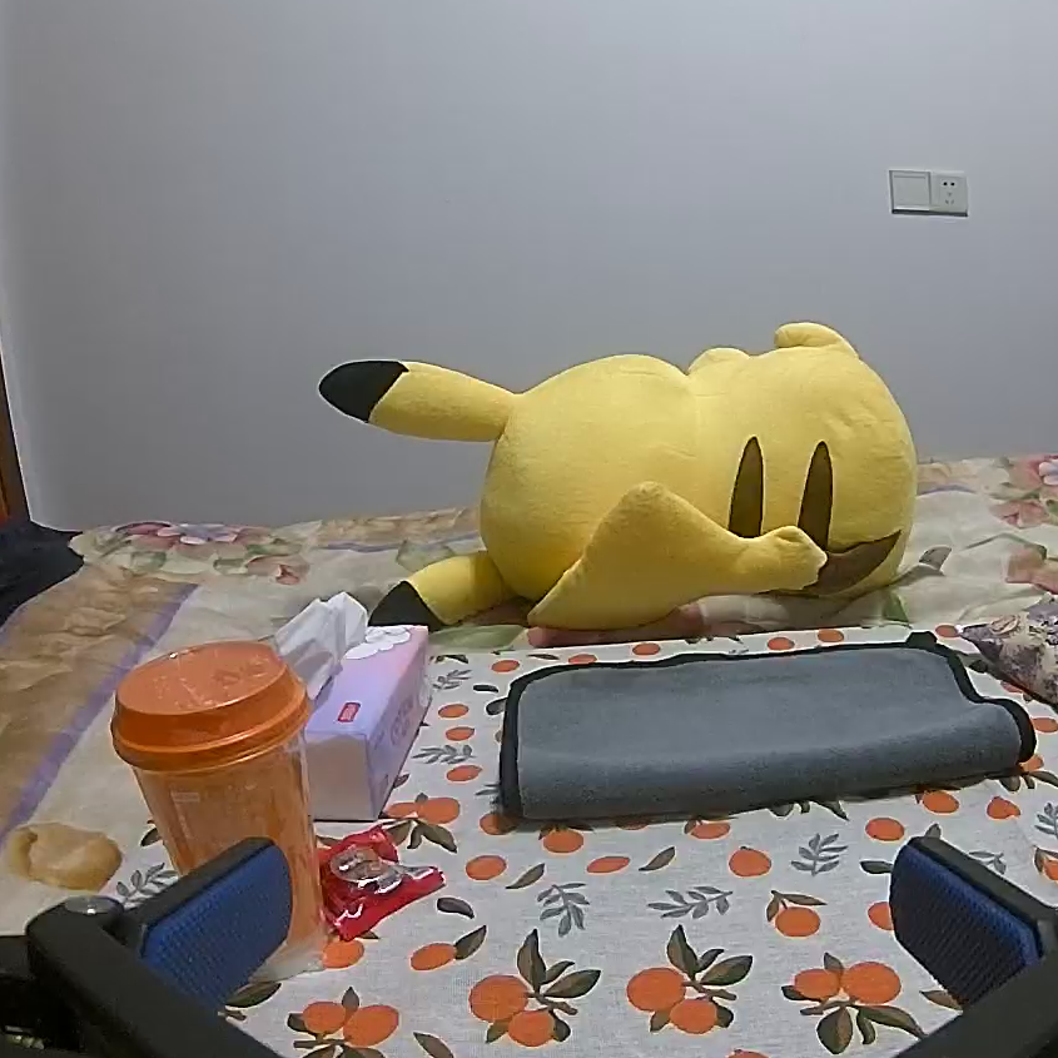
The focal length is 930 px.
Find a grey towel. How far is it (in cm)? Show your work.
Pixel: (849, 721)
Opposite edges: (503, 752), (1016, 706)
Size in the image = √((1016 - 503)² + (752 - 706)²) = 515 px
Real size ≈ 30.6 cm
Depth = focal length · real size / size in the image = 930 · 30.6 / 515 = 55.3 cm
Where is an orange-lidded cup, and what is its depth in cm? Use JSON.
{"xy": [209, 721], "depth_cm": 32.7}
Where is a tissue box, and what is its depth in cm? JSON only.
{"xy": [362, 726], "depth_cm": 49.1}
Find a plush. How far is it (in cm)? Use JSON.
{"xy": [640, 483], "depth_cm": 75.9}
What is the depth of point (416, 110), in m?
1.592
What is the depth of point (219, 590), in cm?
90.2
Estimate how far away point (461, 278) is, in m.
1.724
